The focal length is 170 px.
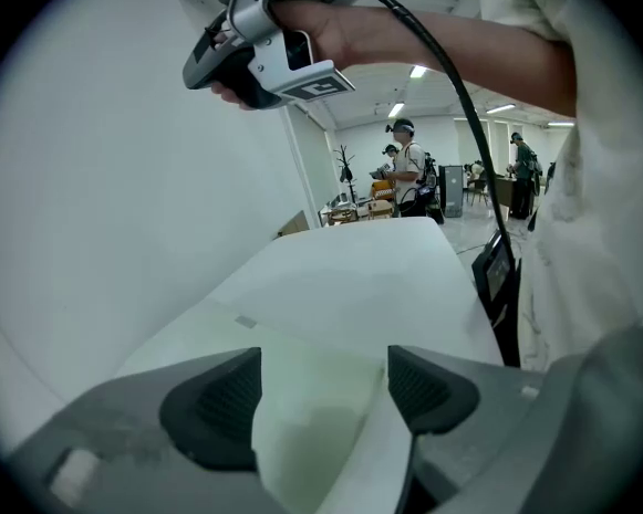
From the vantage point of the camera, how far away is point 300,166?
1.525 metres

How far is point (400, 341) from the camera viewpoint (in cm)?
17.9

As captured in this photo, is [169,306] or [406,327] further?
[169,306]

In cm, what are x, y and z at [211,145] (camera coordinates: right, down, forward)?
(-48.1, -49.7, 58.6)

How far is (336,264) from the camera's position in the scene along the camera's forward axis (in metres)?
0.393

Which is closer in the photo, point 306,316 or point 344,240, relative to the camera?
point 306,316

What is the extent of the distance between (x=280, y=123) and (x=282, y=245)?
52.04 inches

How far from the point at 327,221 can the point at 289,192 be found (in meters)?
1.296

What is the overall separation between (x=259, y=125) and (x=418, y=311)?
4.385 feet

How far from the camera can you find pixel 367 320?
8.84 inches

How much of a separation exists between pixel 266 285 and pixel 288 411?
0.972ft

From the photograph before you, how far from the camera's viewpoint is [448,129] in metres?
3.171

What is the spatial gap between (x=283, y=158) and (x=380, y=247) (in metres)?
1.254

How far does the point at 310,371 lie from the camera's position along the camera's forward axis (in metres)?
0.174

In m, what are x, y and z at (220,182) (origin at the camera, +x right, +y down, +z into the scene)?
(-0.441, -0.329, 0.641)

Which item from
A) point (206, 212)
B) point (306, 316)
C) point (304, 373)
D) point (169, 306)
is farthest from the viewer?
point (206, 212)

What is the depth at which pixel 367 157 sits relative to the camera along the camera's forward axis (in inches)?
158.10

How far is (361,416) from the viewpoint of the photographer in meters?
0.118

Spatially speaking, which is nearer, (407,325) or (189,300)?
(407,325)

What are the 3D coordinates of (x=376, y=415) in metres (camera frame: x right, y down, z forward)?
(0.052, 0.148, 0.115)

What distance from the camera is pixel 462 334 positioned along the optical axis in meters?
0.154

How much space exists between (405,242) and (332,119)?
4.570m

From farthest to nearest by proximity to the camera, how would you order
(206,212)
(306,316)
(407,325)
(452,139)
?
(452,139), (206,212), (306,316), (407,325)
